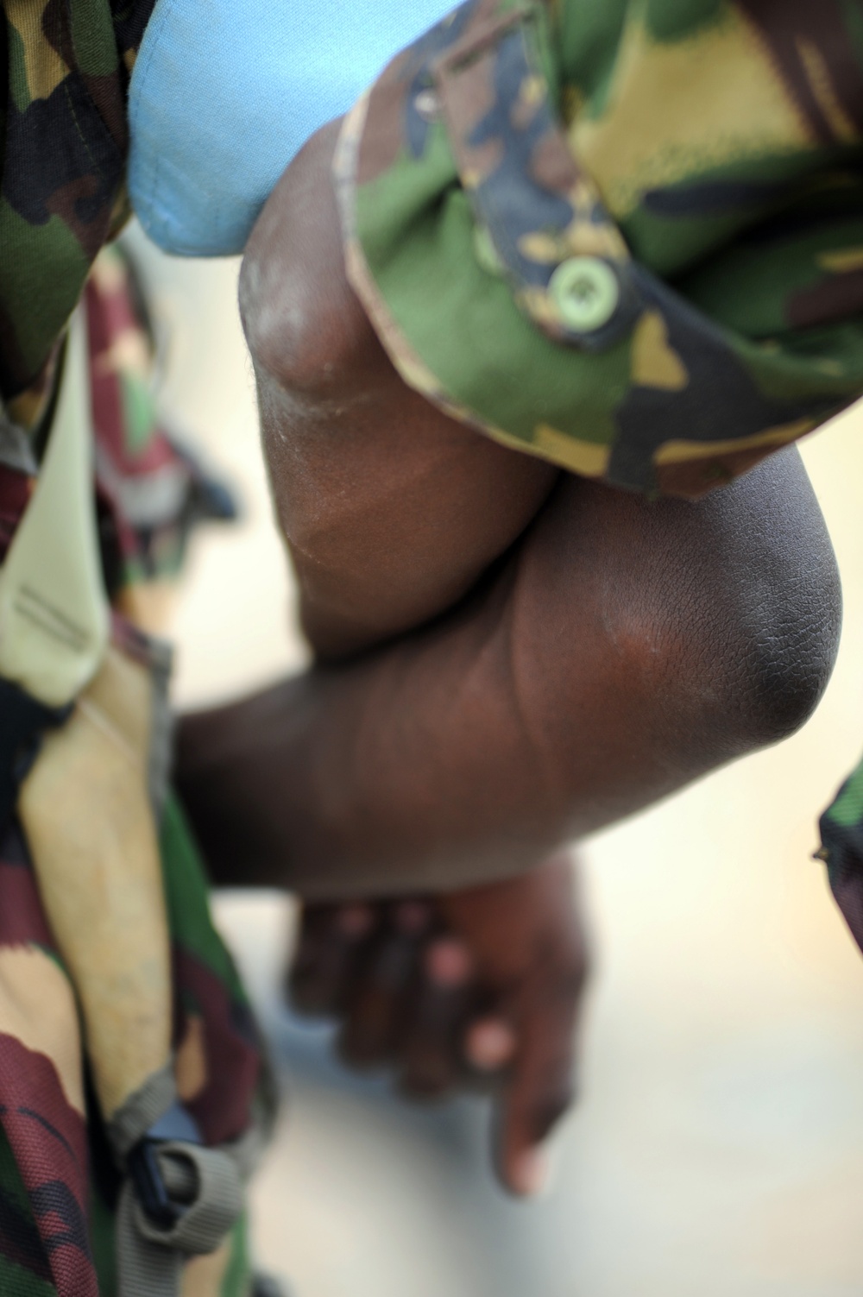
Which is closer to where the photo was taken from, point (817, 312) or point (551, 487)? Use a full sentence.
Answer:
Between point (551, 487) and point (817, 312), the nearer to the camera turns out to be point (817, 312).
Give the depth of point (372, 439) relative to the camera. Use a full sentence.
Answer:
Seen from the camera, point (372, 439) lies at a depth of 562 millimeters.
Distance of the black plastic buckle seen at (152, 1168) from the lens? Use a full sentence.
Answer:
In camera coordinates, the black plastic buckle seen at (152, 1168) has a depth of 631 millimeters.
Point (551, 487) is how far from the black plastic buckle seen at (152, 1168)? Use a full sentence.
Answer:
Point (551, 487) lies at a distance from the black plastic buckle seen at (152, 1168) of about 273 millimeters.
